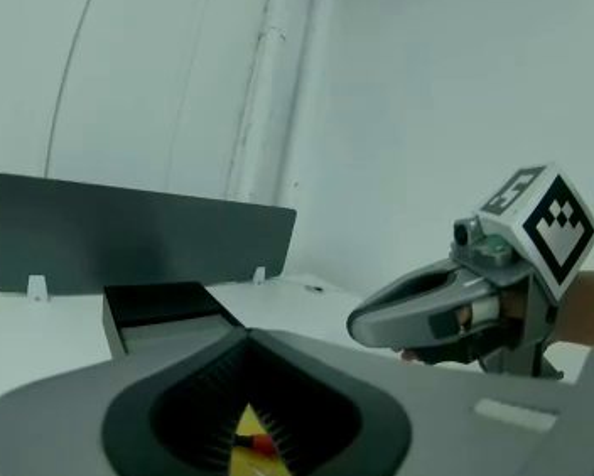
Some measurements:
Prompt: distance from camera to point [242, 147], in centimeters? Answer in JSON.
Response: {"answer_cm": 71.3}

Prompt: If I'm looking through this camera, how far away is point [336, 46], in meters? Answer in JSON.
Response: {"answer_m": 1.010}

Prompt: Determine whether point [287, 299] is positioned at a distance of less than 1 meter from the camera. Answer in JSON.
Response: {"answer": true}

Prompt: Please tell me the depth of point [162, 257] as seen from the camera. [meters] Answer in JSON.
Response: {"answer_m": 0.548}

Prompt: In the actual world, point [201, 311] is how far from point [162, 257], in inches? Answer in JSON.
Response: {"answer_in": 7.9}

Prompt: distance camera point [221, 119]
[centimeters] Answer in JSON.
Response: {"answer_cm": 68.3}

